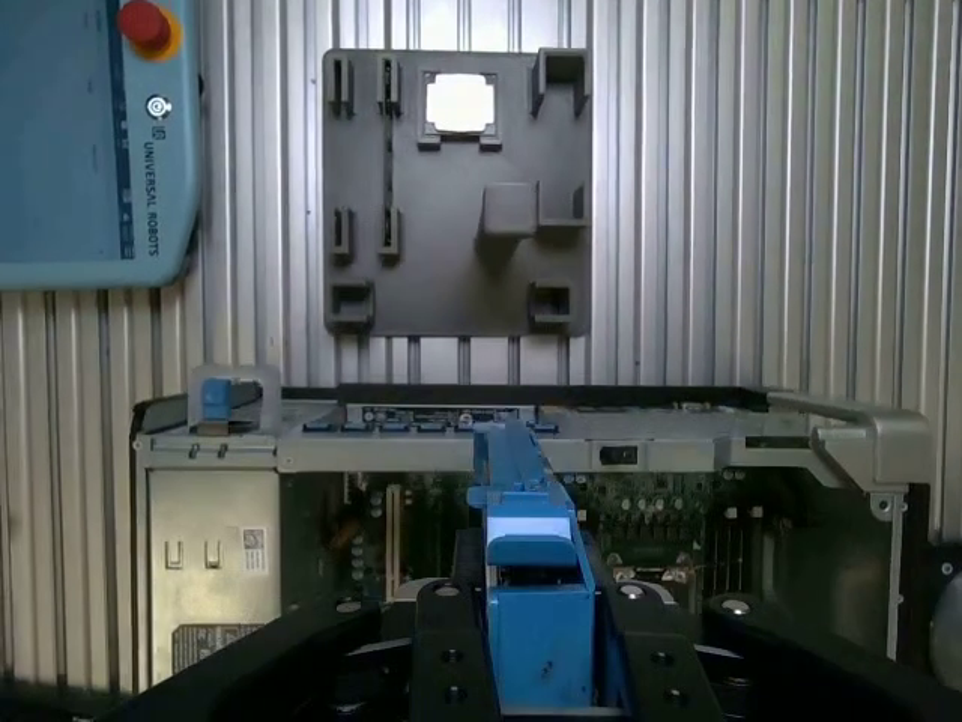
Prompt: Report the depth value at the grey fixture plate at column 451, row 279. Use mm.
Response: Estimated at 458 mm.

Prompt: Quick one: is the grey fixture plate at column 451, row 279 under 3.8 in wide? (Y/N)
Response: N

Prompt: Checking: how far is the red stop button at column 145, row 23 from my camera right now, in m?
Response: Somewhere near 0.386 m.

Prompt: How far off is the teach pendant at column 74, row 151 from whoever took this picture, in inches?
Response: Roughly 16.2 in from the viewpoint.

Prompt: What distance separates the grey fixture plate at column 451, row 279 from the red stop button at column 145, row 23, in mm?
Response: That's roughly 265 mm.

